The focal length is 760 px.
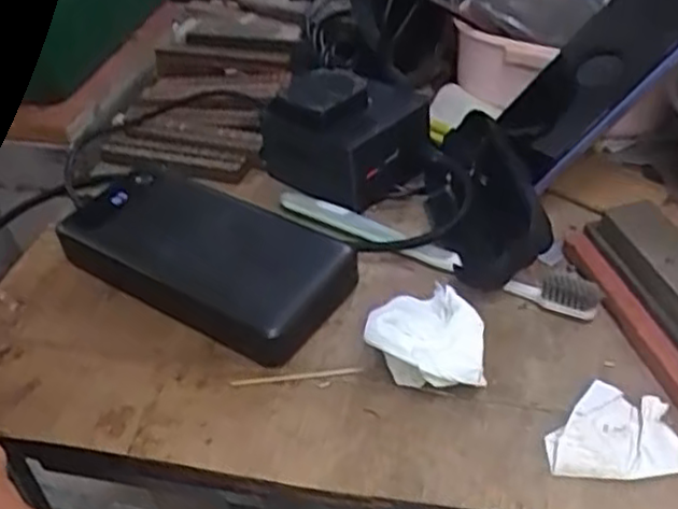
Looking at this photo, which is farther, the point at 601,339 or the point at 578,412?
the point at 601,339

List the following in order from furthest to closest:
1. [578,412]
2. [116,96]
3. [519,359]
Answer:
[116,96] > [519,359] > [578,412]

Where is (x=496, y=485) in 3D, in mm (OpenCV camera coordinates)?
(62, 91, 301)

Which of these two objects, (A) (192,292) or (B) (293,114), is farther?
(B) (293,114)

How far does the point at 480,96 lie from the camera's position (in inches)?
19.54

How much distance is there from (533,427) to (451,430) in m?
0.034

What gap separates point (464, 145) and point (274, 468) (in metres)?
0.212

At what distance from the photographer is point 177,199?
42.3 cm

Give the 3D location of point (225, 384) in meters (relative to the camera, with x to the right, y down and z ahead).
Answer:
(-0.052, 0.060, 0.349)

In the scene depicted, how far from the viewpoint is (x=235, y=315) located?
0.358 metres

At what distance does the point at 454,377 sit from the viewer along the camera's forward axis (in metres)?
0.320

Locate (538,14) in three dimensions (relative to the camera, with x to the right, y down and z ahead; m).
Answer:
(0.119, -0.142, 0.452)

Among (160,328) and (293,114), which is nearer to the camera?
(160,328)

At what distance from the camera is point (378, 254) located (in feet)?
1.332

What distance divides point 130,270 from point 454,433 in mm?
183

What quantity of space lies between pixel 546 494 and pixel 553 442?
2.3 cm

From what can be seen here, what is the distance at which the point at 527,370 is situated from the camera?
34.8 centimetres

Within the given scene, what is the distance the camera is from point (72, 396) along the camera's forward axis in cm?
35.1

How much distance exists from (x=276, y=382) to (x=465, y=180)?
16.2cm

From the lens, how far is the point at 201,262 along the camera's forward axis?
0.385 metres

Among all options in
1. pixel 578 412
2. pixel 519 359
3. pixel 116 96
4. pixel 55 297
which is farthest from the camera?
pixel 116 96

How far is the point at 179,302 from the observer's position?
14.87 inches

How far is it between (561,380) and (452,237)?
0.097 meters
